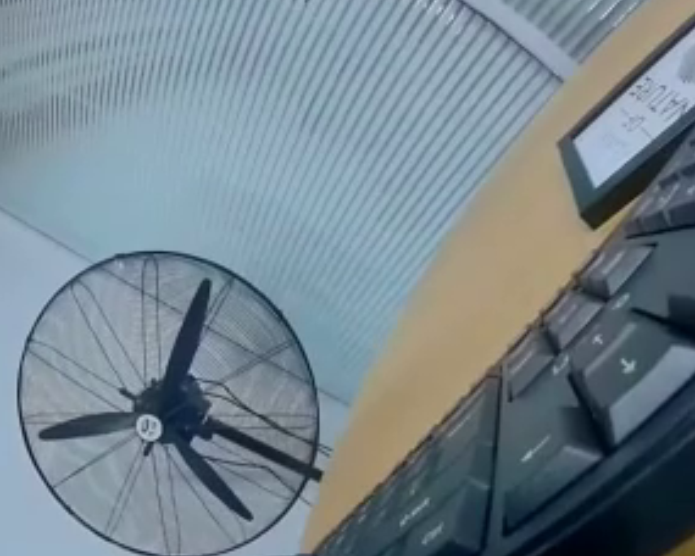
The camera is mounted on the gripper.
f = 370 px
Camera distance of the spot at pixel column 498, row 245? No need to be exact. 341 mm
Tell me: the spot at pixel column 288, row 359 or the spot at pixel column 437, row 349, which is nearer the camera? The spot at pixel column 437, row 349
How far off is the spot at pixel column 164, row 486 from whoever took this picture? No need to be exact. 754 mm
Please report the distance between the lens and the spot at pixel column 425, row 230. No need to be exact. 782 mm
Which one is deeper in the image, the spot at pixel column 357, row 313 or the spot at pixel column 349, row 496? The spot at pixel column 357, row 313
